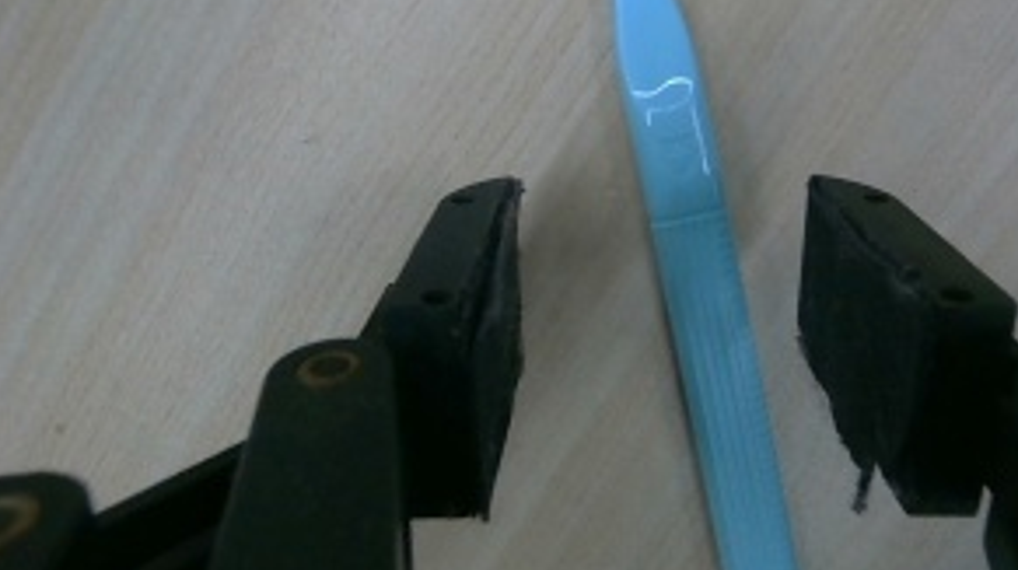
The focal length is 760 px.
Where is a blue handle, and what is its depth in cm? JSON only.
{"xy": [683, 197], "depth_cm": 12.1}
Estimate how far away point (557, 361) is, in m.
0.131
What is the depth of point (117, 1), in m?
0.122
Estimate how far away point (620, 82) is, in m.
0.121
